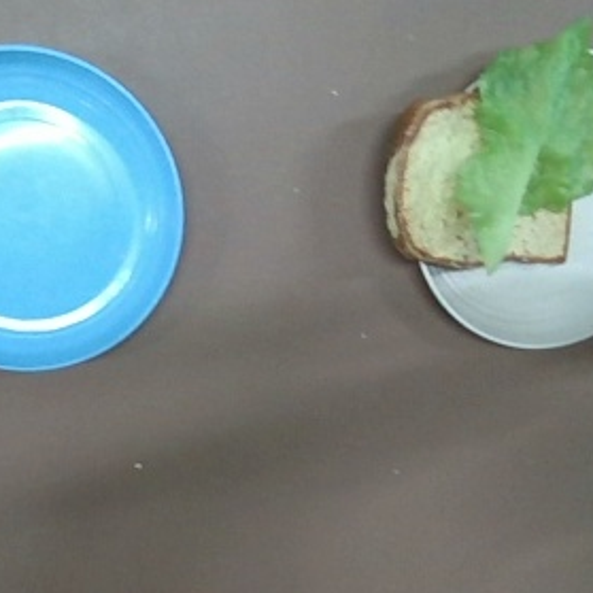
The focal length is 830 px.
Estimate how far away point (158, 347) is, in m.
0.569
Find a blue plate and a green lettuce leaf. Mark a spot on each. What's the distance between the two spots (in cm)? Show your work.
Blue plate: at (18, 194), depth ≈ 52.4 cm
Green lettuce leaf: at (543, 113), depth ≈ 49.4 cm
Difference across the image ≈ 32.5 cm
Depth difference = 52.4 − 49.4 = 3.0 cm
Straight-line distance = √(difference across the image² + depth difference²) = √(32.5² + 3.0²) = 32.6 cm
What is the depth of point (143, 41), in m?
0.515
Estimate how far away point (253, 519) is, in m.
0.614
